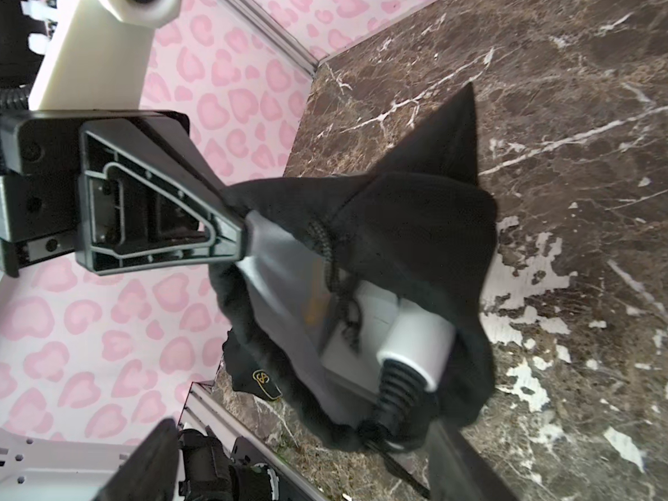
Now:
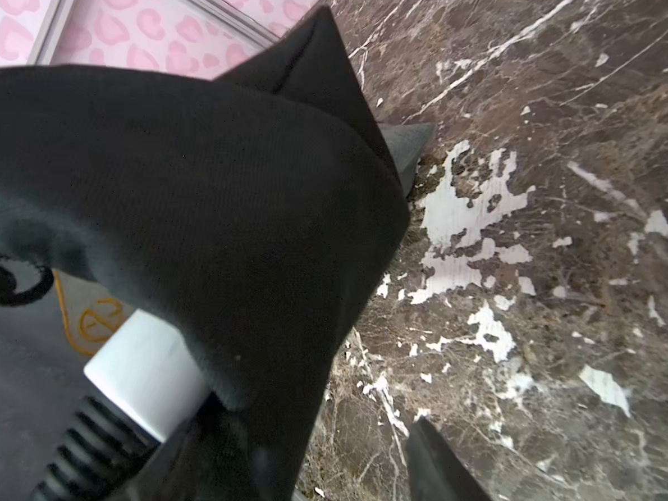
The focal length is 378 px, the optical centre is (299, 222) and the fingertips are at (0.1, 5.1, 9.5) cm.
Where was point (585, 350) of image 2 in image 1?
[610, 415]
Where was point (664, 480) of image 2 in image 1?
out of view
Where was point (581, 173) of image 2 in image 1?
[618, 271]
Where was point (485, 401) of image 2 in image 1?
[518, 442]
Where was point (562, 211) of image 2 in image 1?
[599, 299]
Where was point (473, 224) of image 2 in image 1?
[517, 291]
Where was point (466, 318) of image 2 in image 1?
[505, 370]
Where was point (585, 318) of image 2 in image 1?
[612, 390]
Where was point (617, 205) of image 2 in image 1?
[647, 305]
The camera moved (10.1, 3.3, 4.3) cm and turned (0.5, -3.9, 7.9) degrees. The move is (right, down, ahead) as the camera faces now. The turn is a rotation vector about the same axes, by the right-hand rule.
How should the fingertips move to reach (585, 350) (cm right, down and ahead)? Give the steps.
In image 1: (610, 415)
Lens distortion: small
With the camera's turn undone = (610, 415) rotated by (-0.5, 3.9, -7.9) degrees = (683, 382)
Shift in x = 683 - 585 = 98 px
Pixels from centre = 683 - 299 = 384 px
Depth = (focal length · move right - pixels from centre · move ahead) / shift = (378 · 10.1 - 384 · 4.3) / 98 = (3817.8 - 1651.2) / 98 = 2166.6 / 98 = 22.1 cm
Right of the camera ≈ 16.8 cm
Down from the camera ≈ 7.0 cm
Offset = (right, down, depth) - fingertips = (16.8, 7.0, 22.1) - (0.1, 5.1, 9.5) = (16.7, 1.9, 12.6) cm
Between the fingers? no
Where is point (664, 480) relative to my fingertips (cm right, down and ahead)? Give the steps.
In image 1: out of view, so can't triangulate
Estimated depth ≈ 18.2 cm
Right of the camera ≈ 17.7 cm
Down from the camera ≈ 11.6 cm
Offset = (right, down, depth) - fingertips = (17.7, 11.6, 18.2) - (0.1, 5.1, 9.5) = (17.6, 6.5, 8.7) cm
Between the fingers? no
